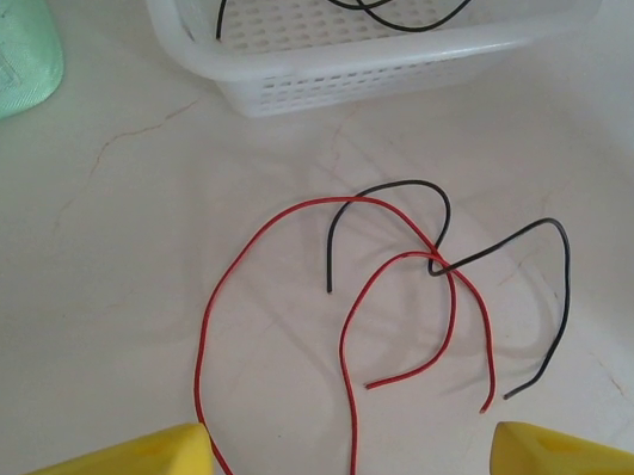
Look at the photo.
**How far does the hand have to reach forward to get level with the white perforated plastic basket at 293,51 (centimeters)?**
19.4

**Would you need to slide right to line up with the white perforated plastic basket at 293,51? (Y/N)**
N

